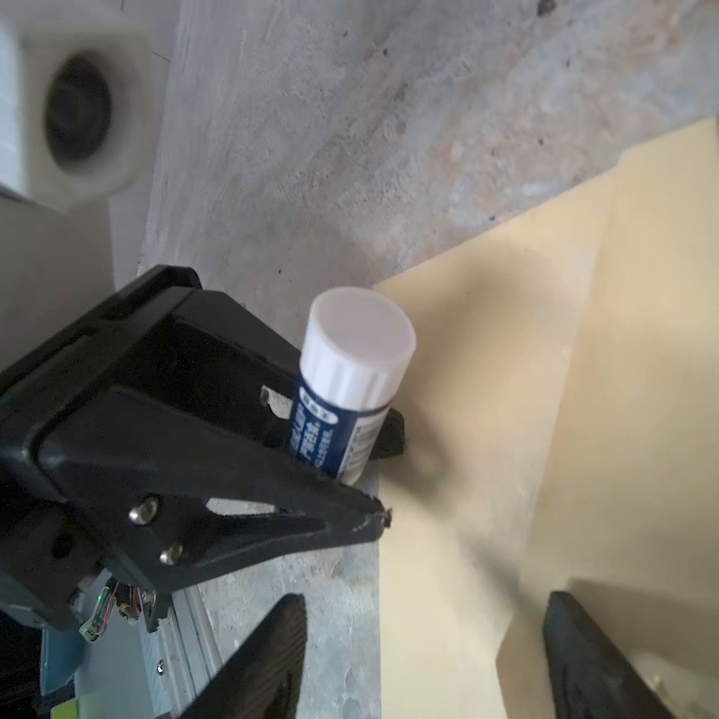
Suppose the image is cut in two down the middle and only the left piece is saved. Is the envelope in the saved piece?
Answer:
No
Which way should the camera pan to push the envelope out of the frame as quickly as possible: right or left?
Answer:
Left
